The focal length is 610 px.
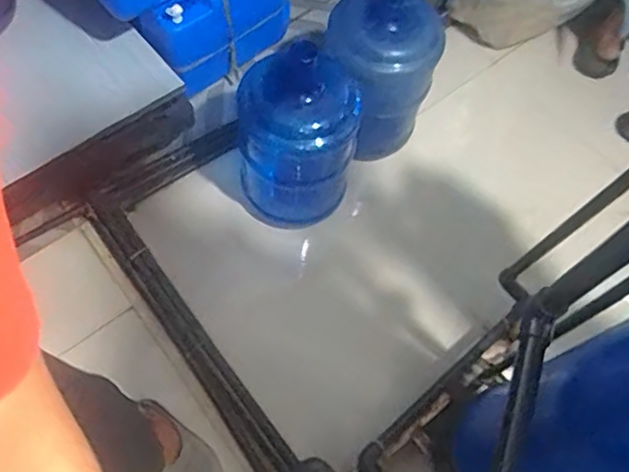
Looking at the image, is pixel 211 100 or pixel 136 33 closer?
pixel 136 33

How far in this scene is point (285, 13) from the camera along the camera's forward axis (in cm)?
157.1

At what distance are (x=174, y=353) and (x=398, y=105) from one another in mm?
743

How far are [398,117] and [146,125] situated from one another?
0.60 meters

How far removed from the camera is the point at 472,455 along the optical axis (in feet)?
3.85

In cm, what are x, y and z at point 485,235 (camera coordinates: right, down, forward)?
(38.3, -0.4, 137.8)

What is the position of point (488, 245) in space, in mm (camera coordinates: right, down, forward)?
(387, 19, 1371)

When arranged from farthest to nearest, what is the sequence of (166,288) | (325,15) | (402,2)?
(325,15) → (166,288) → (402,2)

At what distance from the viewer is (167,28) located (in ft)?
4.51

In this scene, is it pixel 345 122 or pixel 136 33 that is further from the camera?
pixel 136 33

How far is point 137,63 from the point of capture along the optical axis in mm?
1414

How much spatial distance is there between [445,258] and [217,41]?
2.421ft

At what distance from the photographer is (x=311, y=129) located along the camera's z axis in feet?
3.90

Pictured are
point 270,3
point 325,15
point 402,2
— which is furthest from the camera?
point 325,15

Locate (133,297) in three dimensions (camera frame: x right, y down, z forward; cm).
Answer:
(-40.5, 13.5, 135.5)

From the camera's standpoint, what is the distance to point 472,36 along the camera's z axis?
170.2cm

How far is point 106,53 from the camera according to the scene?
140.9 centimetres

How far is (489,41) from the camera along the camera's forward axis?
1679mm

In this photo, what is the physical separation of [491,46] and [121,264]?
1.16m

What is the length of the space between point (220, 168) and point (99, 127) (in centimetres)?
30.3

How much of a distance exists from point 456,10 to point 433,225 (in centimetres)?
67.3

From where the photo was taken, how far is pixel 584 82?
169.3cm

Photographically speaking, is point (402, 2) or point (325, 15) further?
point (325, 15)
